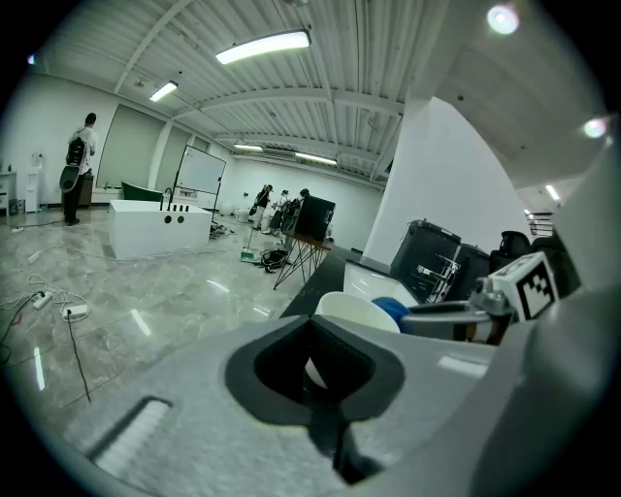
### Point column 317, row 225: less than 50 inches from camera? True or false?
false

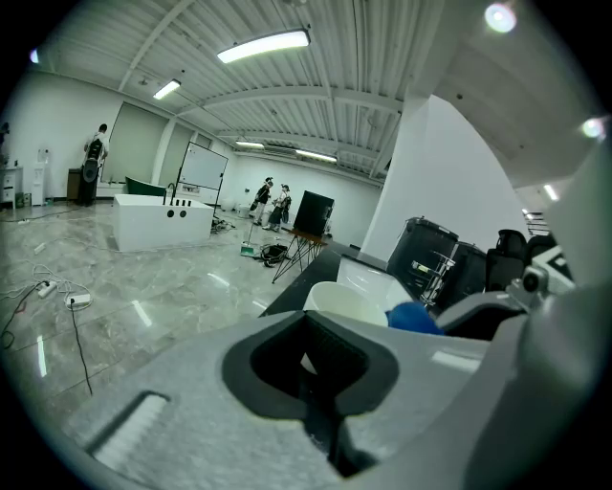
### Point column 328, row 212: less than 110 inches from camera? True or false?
true

